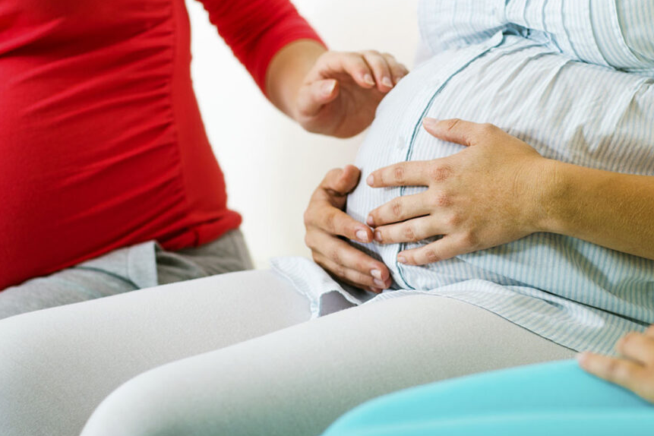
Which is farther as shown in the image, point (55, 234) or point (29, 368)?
point (55, 234)

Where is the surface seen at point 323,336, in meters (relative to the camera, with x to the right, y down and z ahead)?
(0.00, 0.10, 0.72)

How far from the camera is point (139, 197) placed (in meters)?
1.20

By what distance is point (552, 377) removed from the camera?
575 mm

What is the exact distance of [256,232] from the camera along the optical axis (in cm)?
184

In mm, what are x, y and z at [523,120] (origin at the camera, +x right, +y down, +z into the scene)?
(204, -101, 861)

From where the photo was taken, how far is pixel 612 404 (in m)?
0.54

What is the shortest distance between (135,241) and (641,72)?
703 millimetres

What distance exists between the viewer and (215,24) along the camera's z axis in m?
1.42

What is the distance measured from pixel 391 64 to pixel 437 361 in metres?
0.52

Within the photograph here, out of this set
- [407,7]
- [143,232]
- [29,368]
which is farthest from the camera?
[407,7]

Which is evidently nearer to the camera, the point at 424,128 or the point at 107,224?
the point at 424,128

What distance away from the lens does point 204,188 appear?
129 cm

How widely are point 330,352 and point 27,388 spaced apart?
308 mm

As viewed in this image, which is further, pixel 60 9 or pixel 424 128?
pixel 60 9

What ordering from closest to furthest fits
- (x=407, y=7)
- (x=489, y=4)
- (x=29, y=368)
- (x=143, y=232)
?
1. (x=29, y=368)
2. (x=489, y=4)
3. (x=143, y=232)
4. (x=407, y=7)

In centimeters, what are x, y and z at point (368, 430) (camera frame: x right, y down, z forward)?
(2, 12, 47)

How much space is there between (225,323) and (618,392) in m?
0.49

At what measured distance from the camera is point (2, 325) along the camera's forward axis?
0.87 metres

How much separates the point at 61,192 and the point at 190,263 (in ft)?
0.63

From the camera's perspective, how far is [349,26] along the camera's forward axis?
5.39 feet

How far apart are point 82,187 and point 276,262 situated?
0.29 m

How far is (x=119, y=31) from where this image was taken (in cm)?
121
